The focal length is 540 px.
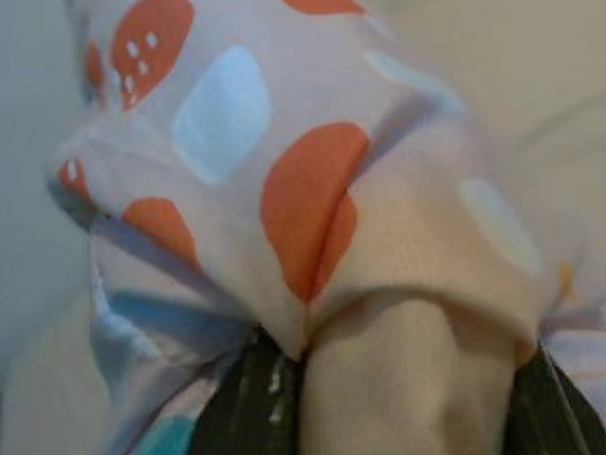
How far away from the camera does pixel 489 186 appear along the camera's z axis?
8.3 centimetres

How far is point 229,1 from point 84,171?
49 mm

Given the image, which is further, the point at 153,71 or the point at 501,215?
the point at 153,71

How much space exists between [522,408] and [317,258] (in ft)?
0.11

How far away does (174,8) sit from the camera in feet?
0.42

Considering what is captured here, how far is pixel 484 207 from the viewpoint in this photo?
0.08 metres

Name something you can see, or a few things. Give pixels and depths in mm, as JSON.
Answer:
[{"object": "pillow", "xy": [317, 207], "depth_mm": 76}]

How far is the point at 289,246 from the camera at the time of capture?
7.8 centimetres

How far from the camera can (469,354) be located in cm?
6.9

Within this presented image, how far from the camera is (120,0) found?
0.491ft

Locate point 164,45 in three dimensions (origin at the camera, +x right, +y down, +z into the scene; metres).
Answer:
(-0.031, -0.041, 0.123)

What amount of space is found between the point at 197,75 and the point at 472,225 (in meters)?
0.06

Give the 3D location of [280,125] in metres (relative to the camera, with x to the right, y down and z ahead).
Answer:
(-0.004, -0.016, 0.087)

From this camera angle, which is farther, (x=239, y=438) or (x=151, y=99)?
(x=151, y=99)

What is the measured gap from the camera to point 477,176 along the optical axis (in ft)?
0.27

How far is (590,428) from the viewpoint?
0.221ft
